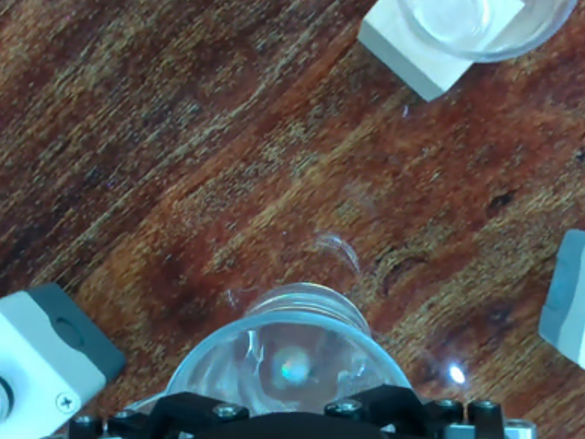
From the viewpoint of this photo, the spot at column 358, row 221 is 43.1 cm away.
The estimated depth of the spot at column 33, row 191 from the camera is 44.1 cm.
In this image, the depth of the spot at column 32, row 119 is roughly 43.7 cm.
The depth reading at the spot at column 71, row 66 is 43.3 cm.
